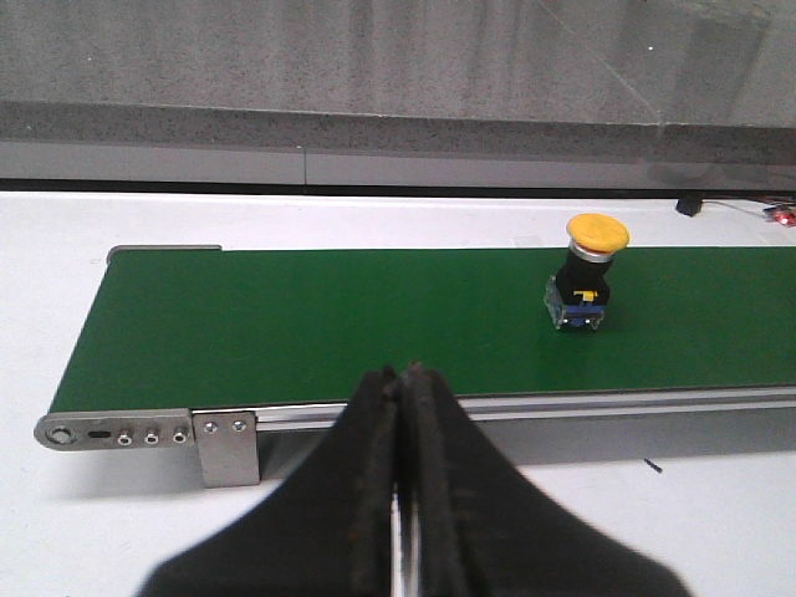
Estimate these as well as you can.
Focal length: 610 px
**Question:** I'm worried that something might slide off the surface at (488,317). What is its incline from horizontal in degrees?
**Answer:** ~1°

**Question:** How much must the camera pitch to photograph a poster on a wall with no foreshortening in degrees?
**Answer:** ~40°

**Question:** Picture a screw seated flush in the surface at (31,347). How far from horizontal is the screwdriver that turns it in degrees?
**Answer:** ~90°

